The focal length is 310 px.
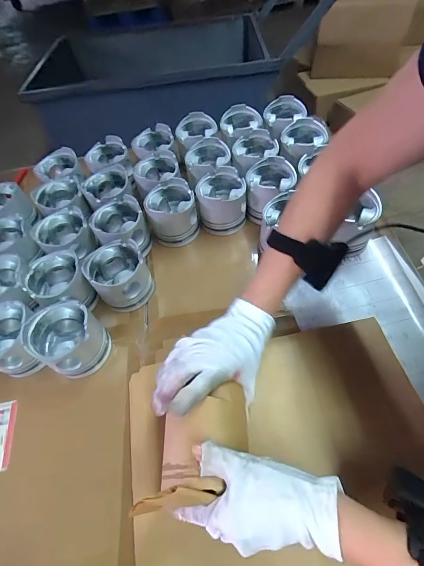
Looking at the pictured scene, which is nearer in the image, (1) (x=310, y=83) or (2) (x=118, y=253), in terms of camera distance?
(2) (x=118, y=253)

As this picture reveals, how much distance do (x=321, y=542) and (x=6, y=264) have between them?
576 mm

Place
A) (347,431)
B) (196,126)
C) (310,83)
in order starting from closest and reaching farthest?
1. (347,431)
2. (196,126)
3. (310,83)

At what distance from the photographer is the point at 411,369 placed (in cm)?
43.6

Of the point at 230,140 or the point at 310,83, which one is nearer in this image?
the point at 230,140

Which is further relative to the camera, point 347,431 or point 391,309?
point 391,309

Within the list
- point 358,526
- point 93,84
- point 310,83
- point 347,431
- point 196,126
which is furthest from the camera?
point 310,83

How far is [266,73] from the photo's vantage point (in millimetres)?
1680

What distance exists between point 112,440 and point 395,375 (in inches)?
16.12

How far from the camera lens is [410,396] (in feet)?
1.37

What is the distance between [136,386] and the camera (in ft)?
1.46

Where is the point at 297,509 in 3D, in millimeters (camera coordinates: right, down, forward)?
(71, 189, 260)

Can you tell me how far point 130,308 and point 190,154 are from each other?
0.36m

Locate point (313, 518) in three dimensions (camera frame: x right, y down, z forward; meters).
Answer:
(0.083, 0.192, 0.254)

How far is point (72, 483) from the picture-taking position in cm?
41.7

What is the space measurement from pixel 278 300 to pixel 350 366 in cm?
14.8

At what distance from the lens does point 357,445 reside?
1.287 feet

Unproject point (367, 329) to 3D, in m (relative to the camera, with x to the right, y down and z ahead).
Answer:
(0.229, 0.068, 0.461)

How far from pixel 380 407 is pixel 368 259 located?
0.25 meters

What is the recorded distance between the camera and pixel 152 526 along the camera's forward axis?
1.064 ft

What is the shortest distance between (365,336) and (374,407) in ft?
0.32

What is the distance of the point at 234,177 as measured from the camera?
2.011ft

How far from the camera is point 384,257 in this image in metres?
0.54
